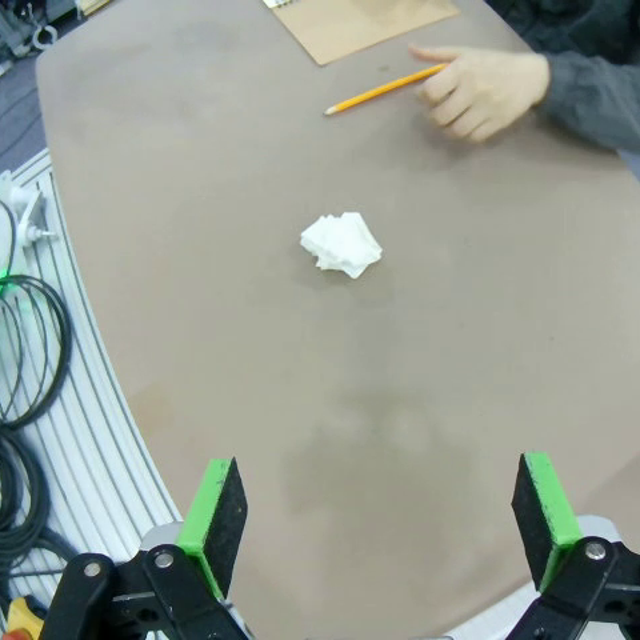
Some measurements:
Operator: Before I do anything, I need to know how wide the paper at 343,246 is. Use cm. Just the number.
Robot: 5.8
